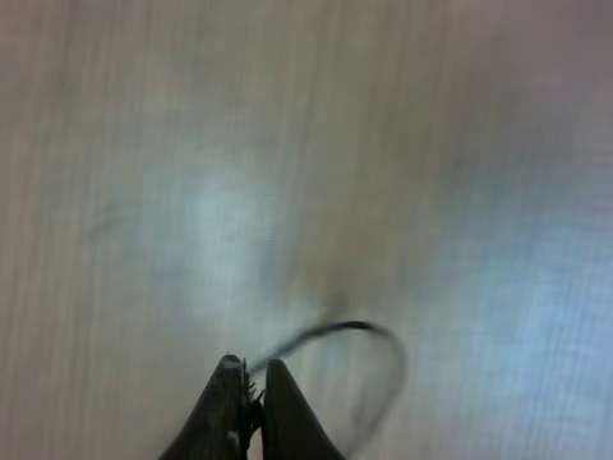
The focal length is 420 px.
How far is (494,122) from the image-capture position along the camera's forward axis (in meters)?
0.183

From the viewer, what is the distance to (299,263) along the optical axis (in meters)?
0.192

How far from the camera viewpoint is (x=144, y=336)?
19.8 centimetres

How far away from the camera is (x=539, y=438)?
0.198 metres

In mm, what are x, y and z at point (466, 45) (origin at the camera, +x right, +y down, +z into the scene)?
(67, -78, 180)

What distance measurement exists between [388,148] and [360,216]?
32 mm

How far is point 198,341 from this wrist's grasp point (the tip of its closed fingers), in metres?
0.113

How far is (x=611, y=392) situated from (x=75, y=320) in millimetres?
250

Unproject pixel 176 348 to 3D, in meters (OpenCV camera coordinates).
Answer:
(-0.064, 0.058, 0.198)

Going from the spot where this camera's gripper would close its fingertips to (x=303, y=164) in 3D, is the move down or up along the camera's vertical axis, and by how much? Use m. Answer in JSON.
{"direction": "up", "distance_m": 0.064}

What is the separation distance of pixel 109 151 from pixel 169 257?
58 millimetres

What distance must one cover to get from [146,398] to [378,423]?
0.115m

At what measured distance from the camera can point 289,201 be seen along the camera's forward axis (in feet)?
0.621

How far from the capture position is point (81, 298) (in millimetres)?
197

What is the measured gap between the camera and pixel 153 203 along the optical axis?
19.1cm

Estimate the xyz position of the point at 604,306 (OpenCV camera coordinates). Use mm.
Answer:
(127, 33, 191)

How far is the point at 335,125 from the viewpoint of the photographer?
7.29 inches

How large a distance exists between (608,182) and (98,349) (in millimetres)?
244

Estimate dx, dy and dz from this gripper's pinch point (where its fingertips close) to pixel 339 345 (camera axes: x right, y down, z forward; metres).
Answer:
(0.025, 0.019, 0.102)

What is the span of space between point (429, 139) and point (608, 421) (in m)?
0.147

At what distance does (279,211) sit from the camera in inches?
7.47

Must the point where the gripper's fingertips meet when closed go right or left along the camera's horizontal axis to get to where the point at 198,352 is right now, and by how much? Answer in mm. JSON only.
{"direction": "left", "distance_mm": 43}
